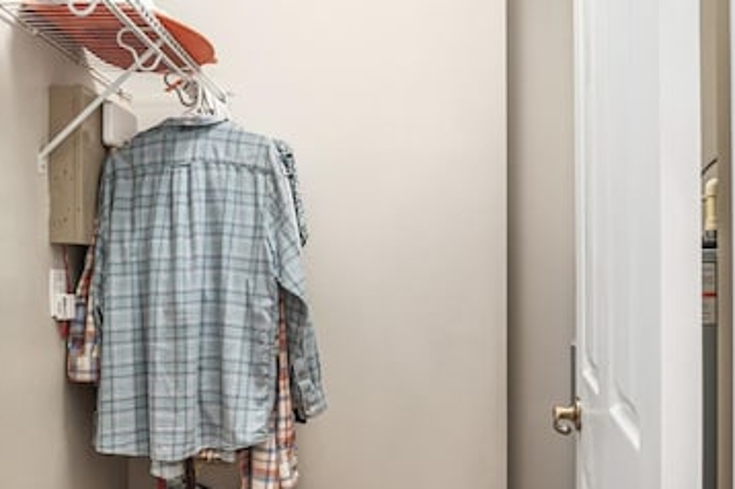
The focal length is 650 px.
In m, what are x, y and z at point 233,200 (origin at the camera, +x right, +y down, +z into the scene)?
(-0.33, -0.10, 1.58)

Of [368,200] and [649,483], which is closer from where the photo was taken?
[649,483]

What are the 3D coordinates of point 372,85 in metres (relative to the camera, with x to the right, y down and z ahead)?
(0.01, -0.49, 2.03)

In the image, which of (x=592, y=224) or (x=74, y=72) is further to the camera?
(x=74, y=72)

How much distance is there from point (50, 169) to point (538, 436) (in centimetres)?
165

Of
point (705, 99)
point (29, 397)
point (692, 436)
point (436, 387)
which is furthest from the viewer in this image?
point (436, 387)

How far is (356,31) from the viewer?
2033mm

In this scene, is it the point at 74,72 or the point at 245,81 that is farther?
the point at 245,81

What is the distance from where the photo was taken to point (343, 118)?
2.02 metres

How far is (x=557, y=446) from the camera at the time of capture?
83.3 inches

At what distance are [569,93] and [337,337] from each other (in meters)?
1.10

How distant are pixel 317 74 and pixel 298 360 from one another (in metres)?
0.89

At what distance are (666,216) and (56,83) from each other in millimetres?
1472

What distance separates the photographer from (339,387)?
2.01m

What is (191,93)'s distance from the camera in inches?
67.5

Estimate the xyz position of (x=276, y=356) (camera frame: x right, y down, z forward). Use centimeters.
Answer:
(-23, 29, 164)

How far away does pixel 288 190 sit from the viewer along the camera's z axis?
165 centimetres

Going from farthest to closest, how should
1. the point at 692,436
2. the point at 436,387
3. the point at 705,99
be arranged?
1. the point at 436,387
2. the point at 705,99
3. the point at 692,436

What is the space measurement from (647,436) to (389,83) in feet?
5.02

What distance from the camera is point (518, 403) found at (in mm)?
2142

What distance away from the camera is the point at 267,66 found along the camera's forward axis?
6.64 feet

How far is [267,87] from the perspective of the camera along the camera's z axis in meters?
2.02

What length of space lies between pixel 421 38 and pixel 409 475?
1.35 meters
